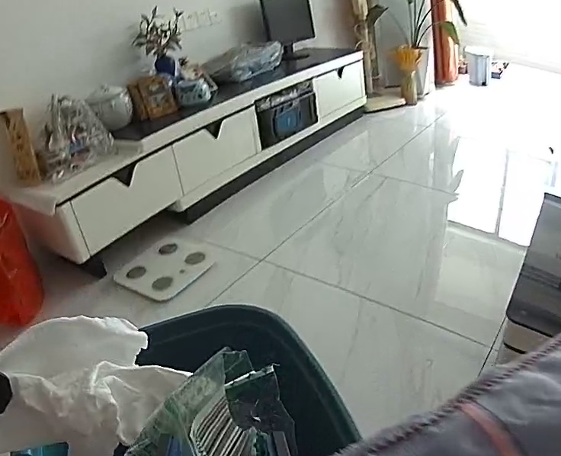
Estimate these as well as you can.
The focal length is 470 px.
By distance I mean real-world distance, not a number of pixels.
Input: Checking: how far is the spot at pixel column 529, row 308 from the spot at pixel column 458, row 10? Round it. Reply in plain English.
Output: Roughly 2.8 meters.
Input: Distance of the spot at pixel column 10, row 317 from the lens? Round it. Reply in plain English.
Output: Estimated at 1.3 meters.
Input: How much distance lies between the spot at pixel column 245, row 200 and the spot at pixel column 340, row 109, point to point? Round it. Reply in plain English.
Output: They're about 0.9 meters apart.
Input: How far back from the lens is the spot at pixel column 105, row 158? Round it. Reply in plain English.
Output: Its depth is about 1.6 meters.
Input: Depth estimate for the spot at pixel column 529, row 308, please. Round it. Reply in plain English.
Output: That's 0.7 meters.
